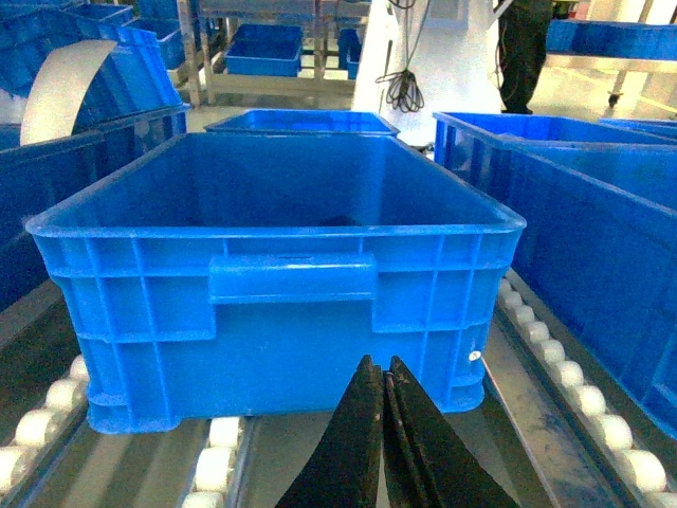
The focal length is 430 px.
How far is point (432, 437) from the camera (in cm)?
7.3
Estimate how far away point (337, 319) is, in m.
0.292
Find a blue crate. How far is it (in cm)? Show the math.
Pixel: (292, 258)
Opposite edges: (63, 289), (511, 260)
Size in pixels = √((511 − 63)² + (289 − 260)²) = 449 px
True size ≈ 29.3 cm
Depth = focal length × true size ÷ size in pixels = 430 × 29.3 ÷ 449 = 28.1 cm
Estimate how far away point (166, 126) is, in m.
0.906
